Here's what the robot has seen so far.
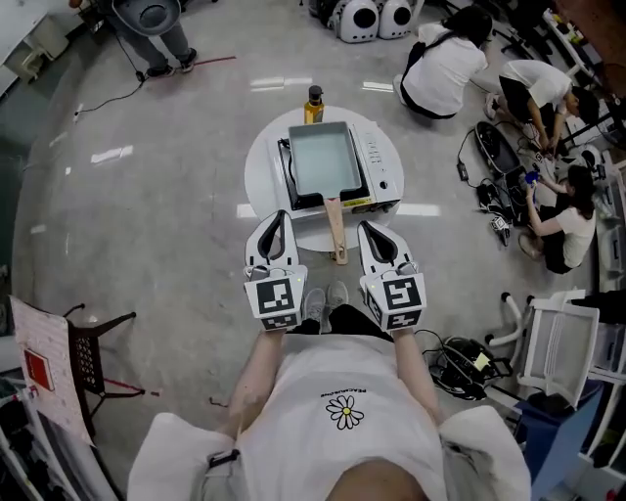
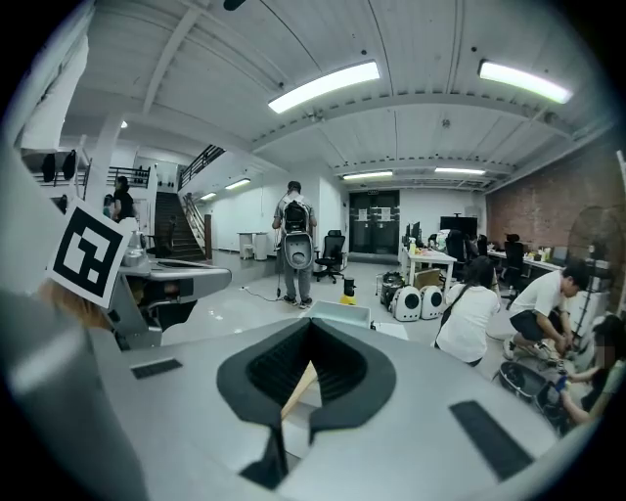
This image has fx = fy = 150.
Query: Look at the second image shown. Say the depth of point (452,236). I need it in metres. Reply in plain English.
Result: Its depth is about 2.03 m.
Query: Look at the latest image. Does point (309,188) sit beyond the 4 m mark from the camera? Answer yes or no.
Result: no
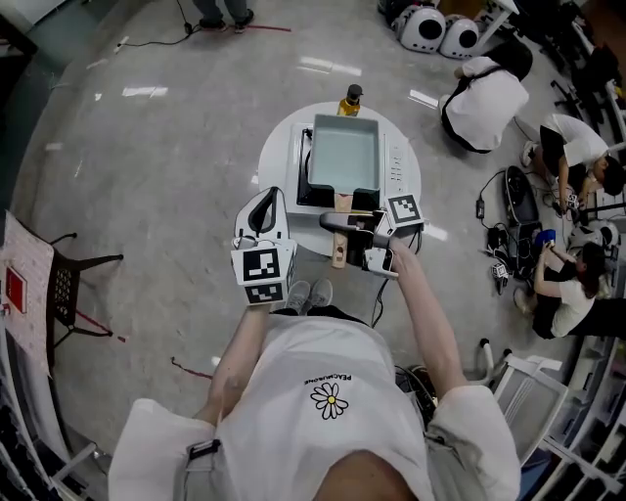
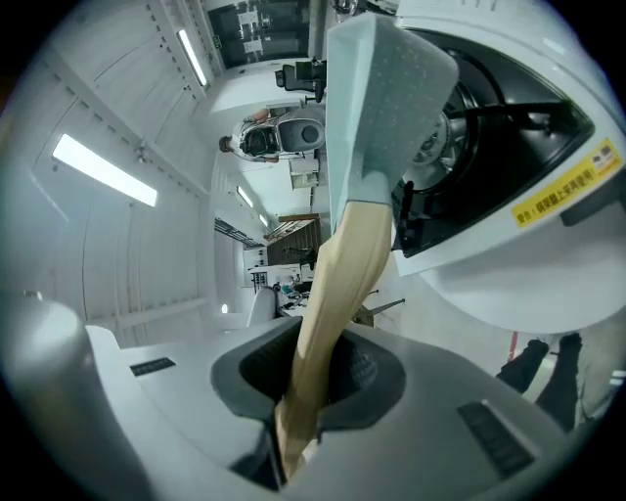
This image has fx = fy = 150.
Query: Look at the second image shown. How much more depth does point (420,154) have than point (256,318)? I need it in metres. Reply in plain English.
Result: Approximately 0.85 m.
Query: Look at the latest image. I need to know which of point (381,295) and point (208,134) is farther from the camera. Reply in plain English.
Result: Point (208,134) lies farther out.
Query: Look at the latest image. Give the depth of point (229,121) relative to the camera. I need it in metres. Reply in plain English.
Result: Somewhere near 2.03 m.
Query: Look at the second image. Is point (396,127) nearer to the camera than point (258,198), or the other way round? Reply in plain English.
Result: Point (396,127) is closest.
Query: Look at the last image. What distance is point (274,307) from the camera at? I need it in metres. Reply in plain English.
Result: Estimated at 0.17 m.
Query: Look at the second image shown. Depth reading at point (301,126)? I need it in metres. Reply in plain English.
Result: Somewhere near 1.89 m.
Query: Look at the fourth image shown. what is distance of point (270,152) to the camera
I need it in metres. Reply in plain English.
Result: Close to 1.28 m.
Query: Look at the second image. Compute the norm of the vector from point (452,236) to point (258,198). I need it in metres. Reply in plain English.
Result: Roughly 4.66 m.
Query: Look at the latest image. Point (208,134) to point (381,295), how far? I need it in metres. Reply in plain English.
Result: I get 4.08 m.
